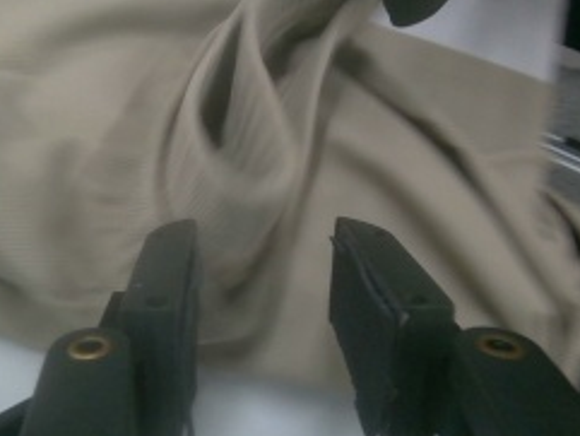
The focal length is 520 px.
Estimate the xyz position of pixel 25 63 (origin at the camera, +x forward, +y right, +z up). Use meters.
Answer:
(0.151, -0.081, 0.048)

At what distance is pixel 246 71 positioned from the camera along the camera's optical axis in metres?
0.148

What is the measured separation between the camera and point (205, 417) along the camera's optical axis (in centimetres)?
12.7

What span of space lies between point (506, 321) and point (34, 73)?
0.157 m

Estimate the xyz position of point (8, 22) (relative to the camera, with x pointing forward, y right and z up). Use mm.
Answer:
(157, -90, 63)

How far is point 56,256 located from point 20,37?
86 mm

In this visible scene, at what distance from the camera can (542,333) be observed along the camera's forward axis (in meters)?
0.156

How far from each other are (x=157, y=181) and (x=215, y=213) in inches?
0.76

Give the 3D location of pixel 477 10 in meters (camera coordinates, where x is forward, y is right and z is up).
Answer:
(0.260, 0.086, 0.096)

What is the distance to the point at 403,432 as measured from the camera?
7.4 cm

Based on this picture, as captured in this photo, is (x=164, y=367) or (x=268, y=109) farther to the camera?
(x=268, y=109)

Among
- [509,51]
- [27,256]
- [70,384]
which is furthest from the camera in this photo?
[509,51]

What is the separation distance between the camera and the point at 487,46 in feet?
0.813

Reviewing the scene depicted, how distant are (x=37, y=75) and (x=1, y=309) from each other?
0.078 metres

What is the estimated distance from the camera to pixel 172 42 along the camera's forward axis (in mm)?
174

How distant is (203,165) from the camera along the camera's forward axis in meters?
0.129

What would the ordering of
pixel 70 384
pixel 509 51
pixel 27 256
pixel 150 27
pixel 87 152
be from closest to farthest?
1. pixel 70 384
2. pixel 27 256
3. pixel 87 152
4. pixel 150 27
5. pixel 509 51

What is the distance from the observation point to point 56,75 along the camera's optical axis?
15.3 cm

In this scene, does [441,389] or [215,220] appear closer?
[441,389]

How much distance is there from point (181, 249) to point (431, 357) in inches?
1.70

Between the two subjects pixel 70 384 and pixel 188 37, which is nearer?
pixel 70 384

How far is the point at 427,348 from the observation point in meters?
0.072

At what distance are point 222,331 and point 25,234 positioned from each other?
0.169 ft
